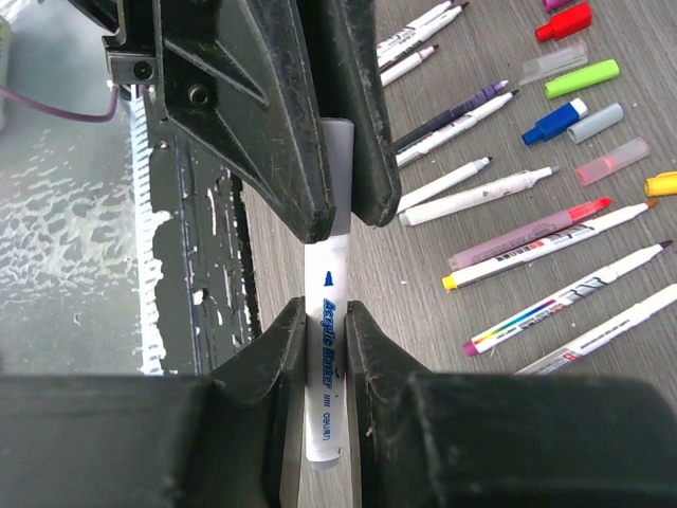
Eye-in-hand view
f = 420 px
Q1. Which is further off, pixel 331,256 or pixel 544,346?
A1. Pixel 544,346

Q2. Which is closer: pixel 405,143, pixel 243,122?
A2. Pixel 243,122

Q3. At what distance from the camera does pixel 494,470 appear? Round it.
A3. 3 cm

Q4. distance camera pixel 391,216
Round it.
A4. 11 cm

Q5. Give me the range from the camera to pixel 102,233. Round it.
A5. 46 cm

